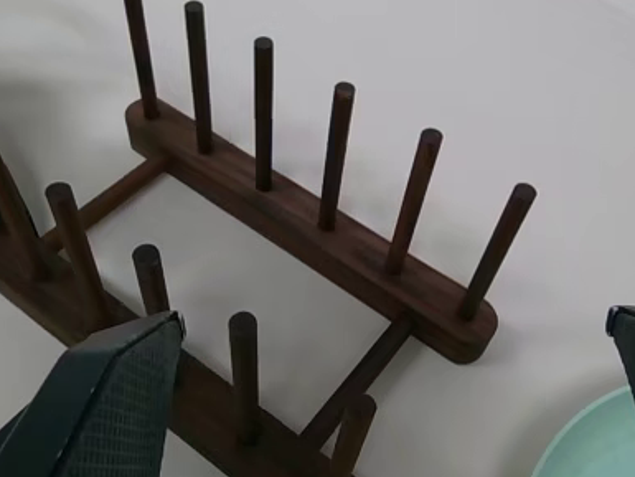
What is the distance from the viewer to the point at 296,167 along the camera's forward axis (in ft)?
1.071

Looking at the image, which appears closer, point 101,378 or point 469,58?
point 101,378

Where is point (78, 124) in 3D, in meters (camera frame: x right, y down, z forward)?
(-0.119, -0.056, 0.329)

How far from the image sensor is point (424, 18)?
414 millimetres

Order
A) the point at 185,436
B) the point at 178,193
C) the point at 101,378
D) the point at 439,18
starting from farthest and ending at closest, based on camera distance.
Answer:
the point at 439,18 > the point at 178,193 > the point at 185,436 > the point at 101,378

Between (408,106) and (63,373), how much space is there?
0.307m

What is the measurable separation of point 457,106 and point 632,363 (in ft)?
0.926

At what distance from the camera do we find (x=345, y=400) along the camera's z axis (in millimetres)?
243

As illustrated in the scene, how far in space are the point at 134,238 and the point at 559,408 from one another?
0.196 m

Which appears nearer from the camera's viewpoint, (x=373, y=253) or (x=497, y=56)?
(x=373, y=253)

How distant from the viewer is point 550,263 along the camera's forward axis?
30.1 centimetres

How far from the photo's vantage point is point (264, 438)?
22.8 centimetres

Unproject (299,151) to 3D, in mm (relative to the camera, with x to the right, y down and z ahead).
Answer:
(-9, -44, 333)

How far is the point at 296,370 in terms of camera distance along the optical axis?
259 mm

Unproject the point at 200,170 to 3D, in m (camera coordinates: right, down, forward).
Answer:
(-0.053, -0.031, 0.302)

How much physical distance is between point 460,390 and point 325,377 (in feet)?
0.179

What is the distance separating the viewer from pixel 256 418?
0.713 feet

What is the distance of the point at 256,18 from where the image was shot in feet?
1.293

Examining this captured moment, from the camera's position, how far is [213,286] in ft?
0.929

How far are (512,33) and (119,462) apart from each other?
0.400 metres

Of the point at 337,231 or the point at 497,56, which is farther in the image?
the point at 497,56

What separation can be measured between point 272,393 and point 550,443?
0.109 metres

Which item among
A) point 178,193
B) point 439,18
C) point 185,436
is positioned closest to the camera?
point 185,436
